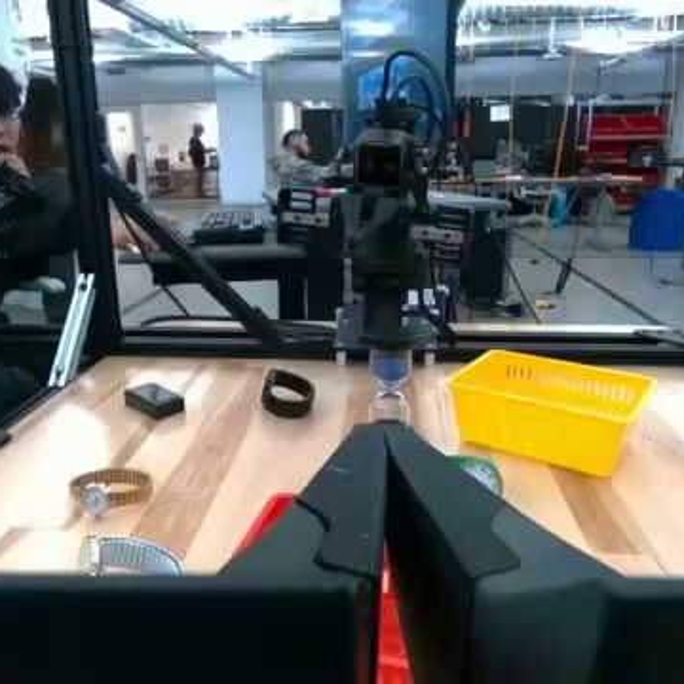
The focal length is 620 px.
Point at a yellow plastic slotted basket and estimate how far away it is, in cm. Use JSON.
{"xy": [548, 409], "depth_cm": 48.9}
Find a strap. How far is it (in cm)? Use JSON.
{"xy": [282, 407], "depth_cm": 60.9}
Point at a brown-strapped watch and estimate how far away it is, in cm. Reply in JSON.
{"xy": [92, 493], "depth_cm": 44.0}
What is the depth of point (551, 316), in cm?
348.6
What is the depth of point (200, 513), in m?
0.448
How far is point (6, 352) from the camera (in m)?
0.811
